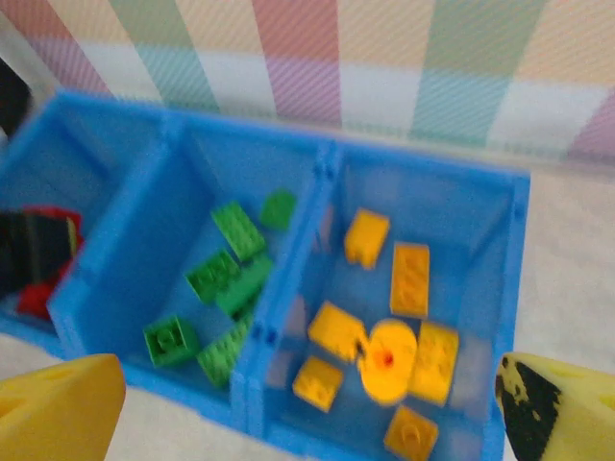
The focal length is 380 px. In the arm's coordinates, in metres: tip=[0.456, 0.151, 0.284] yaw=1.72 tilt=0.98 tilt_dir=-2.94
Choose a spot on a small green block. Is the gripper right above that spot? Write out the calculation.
Small green block: pixel (171, 340)
Spot straight below the gripper: (335, 424)
Offset right in the image ≈ -0.140 m
Offset up in the image ≈ 0.067 m
Image right, in the arm's axes = (cos(yaw), sin(yaw)) = (cos(1.72), sin(1.72)) = (-0.149, 0.989)
Image up, in the arm's axes = (-sin(yaw), cos(yaw)) = (-0.989, -0.149)
Move = offset right · image right + offset up · image up = -0.140 · (-0.149, 0.989) + 0.067 · (-0.989, -0.149) = (-0.045, -0.148) m
New position = tip + move = (0.456, 0.151) + (-0.045, -0.148) = (0.411, 0.003) m
Distance to move = √((-0.045)² + (-0.148)²) = 0.155 m
Lined up (within 0.02 m)? 0.155 ≥ 0.02, so no
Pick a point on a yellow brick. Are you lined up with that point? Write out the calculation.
Yellow brick: pixel (319, 379)
Spot straight below the gripper: (335, 424)
Offset right in the image ≈ -0.011 m
Offset up in the image ≈ 0.033 m
Image right, in the arm's axes = (cos(yaw), sin(yaw)) = (cos(1.72), sin(1.72)) = (-0.149, 0.989)
Image up, in the arm's axes = (-sin(yaw), cos(yaw)) = (-0.989, -0.149)
Move = offset right · image right + offset up · image up = -0.011 · (-0.149, 0.989) + 0.033 · (-0.989, -0.149) = (-0.031, -0.016) m
New position = tip + move = (0.456, 0.151) + (-0.031, -0.016) = (0.425, 0.135) m
Distance to move = √((-0.031)² + (-0.016)²) = 0.035 m
Lined up (within 0.02 m)? 0.035 ≥ 0.02, so no
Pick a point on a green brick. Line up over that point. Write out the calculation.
Green brick: pixel (212, 276)
Spot straight below the gripper: (335, 424)
Offset right in the image ≈ -0.115 m
Offset up in the image ≈ 0.133 m
Image right, in the arm's axes = (cos(yaw), sin(yaw)) = (cos(1.72), sin(1.72)) = (-0.149, 0.989)
Image up, in the arm's axes = (-sin(yaw), cos(yaw)) = (-0.989, -0.149)
Move = offset right · image right + offset up · image up = -0.115 · (-0.149, 0.989) + 0.133 · (-0.989, -0.149) = (-0.114, -0.134) m
New position = tip + move = (0.456, 0.151) + (-0.114, -0.134) = (0.342, 0.017) m
Distance to move = √((-0.114)² + (-0.134)²) = 0.176 m
Lined up to begin with (within 0.02 m)? 0.176 ≥ 0.02, so no
